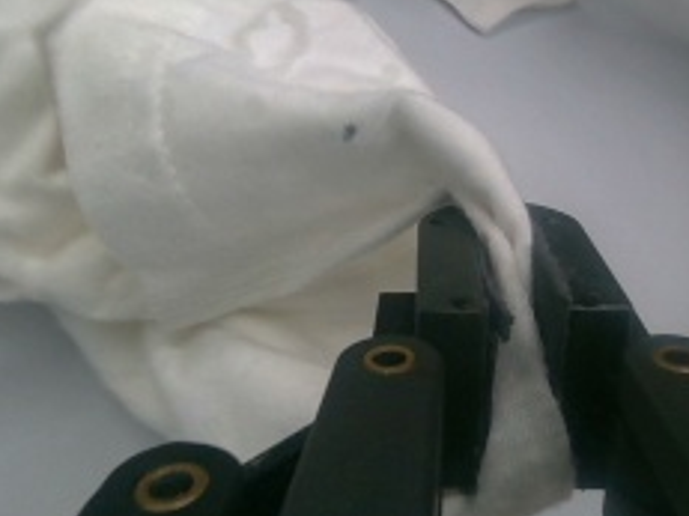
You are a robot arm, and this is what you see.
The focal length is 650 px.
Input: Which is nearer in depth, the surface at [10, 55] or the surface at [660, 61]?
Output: the surface at [10, 55]
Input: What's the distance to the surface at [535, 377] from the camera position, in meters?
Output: roughly 0.087 metres
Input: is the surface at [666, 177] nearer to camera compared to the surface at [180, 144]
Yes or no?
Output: no
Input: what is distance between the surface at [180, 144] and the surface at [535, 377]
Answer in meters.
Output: roughly 0.064 metres
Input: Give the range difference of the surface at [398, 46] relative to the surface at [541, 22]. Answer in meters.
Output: roughly -0.040 metres
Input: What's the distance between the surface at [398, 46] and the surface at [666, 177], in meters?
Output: roughly 0.128 metres
